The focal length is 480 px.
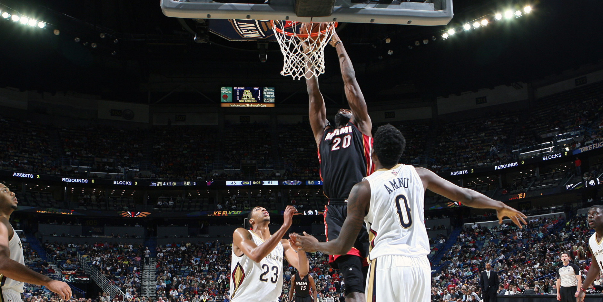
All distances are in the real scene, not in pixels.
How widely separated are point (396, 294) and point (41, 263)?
26.8 m

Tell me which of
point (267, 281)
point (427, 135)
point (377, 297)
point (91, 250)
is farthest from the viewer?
point (427, 135)

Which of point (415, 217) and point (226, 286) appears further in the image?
point (226, 286)

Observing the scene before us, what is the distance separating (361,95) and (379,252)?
2.13 metres

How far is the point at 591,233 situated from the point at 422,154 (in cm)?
1460

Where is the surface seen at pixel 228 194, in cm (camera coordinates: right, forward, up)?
(-555, 3690, -329)

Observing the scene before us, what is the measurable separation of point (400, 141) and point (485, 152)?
31151 mm

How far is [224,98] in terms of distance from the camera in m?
34.1

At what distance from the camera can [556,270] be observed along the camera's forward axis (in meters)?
18.5

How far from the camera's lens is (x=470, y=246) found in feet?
89.5

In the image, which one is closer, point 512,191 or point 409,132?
point 512,191

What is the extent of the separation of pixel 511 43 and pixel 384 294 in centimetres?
3068

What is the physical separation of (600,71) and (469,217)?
486 inches

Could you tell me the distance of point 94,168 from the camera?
32.7 metres

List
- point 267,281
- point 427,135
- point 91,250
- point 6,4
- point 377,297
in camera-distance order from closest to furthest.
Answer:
point 377,297
point 267,281
point 6,4
point 91,250
point 427,135

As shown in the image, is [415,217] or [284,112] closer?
[415,217]

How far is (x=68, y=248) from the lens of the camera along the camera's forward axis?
2832 centimetres

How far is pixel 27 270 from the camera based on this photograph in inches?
149

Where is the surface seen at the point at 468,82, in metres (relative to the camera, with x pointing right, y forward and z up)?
(11.89, 34.36, 4.84)

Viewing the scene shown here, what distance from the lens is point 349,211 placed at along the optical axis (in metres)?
3.46

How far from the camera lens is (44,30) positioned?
26993mm

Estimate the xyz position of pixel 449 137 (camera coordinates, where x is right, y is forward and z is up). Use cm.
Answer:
(1066, 3481, 98)

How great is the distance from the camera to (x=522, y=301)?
12611mm
